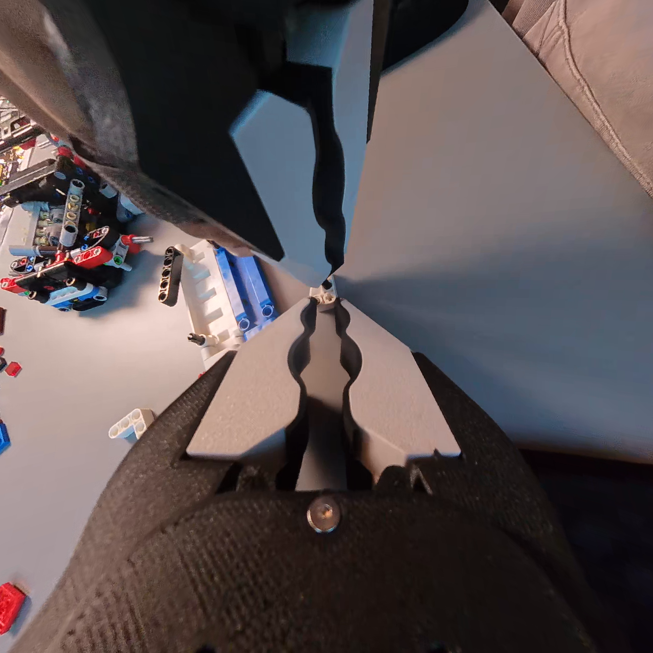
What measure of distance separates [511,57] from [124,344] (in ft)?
1.064

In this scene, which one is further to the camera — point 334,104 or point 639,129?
point 639,129

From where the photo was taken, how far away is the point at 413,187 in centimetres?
17.1

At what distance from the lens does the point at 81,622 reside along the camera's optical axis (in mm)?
39

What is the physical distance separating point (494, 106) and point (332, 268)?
16.0 cm

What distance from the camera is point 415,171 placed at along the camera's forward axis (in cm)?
17.4

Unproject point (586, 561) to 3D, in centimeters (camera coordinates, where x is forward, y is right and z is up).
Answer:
(8.9, 8.4, -7.6)

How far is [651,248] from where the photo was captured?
5.06 inches

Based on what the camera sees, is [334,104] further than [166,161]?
Yes

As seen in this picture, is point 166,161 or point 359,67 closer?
point 166,161

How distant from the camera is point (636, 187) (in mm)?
138

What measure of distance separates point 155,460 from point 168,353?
13.3 cm

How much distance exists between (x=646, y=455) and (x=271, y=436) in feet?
0.478

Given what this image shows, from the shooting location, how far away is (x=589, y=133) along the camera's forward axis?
0.502ft

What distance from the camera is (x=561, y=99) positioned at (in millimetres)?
164

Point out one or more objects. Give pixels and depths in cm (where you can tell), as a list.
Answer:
- black pin (327, 283)
- grey table (495, 247): 14.7 cm
- black beam (170, 275): 16.7 cm
- large multicoloured build (60, 254): 19.2 cm
- white L-piece (130, 422): 16.0 cm

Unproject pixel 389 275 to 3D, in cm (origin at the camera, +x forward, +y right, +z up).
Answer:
(15.7, 3.6, 2.9)

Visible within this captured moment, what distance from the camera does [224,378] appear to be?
0.085 metres
